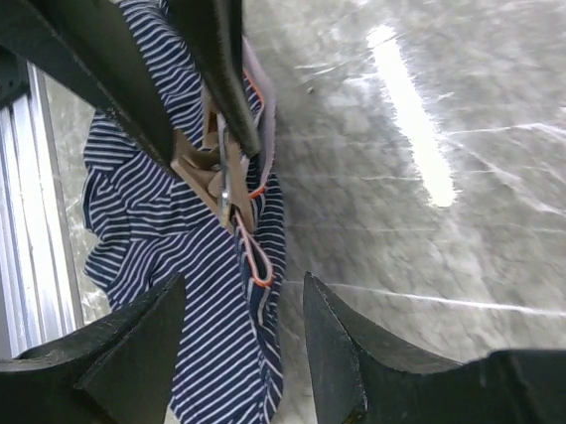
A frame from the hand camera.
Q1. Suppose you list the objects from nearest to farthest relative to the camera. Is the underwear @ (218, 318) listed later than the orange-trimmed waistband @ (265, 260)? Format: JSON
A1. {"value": "yes"}

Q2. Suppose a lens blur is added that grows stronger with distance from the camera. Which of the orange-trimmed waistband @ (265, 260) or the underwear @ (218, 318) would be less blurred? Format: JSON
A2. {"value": "the orange-trimmed waistband"}

